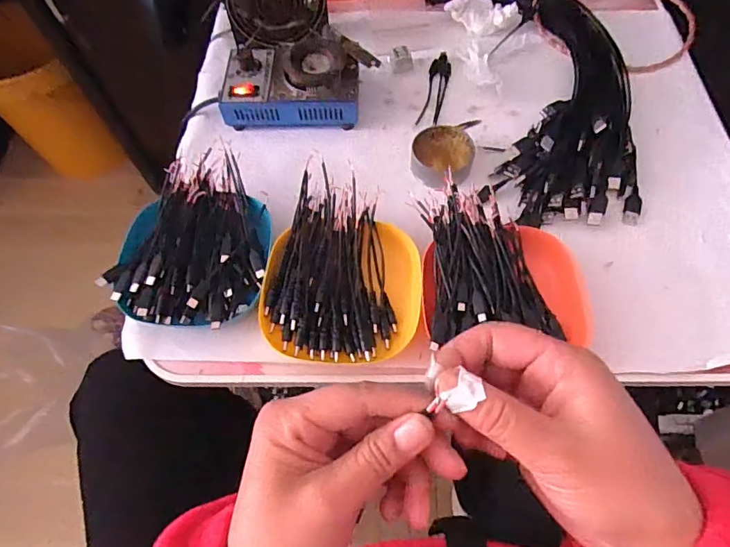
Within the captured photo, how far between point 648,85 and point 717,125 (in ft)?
0.278

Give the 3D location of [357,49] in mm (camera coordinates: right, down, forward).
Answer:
(-9, -251, 548)

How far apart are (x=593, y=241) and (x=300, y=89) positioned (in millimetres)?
341

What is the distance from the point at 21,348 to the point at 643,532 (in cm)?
83.0

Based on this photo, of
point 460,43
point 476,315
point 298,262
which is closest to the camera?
point 476,315

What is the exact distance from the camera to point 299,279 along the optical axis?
0.431 m

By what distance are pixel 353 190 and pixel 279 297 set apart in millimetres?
122

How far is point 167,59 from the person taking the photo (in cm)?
78.5

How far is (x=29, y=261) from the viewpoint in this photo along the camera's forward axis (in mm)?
1355

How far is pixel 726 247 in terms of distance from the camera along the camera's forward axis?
46.7cm

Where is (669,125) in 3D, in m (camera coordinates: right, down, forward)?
(0.331, -0.161, 0.531)

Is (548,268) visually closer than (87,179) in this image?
Yes

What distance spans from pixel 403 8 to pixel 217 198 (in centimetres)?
36.5

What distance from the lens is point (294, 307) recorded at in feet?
1.375

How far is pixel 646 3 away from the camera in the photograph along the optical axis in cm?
63.5

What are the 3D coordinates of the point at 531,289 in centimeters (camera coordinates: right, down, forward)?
(14.5, 1.4, 42.6)

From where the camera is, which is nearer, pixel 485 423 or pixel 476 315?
pixel 485 423

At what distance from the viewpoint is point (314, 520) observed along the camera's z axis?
20.7 centimetres

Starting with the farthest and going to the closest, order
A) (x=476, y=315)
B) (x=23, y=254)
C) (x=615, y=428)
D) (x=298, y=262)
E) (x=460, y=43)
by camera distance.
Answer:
1. (x=23, y=254)
2. (x=460, y=43)
3. (x=298, y=262)
4. (x=476, y=315)
5. (x=615, y=428)

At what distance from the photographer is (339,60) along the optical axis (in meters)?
0.542

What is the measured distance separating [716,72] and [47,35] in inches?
43.47

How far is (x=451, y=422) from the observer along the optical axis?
22.2cm

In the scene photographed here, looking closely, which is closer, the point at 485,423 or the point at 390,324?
the point at 485,423
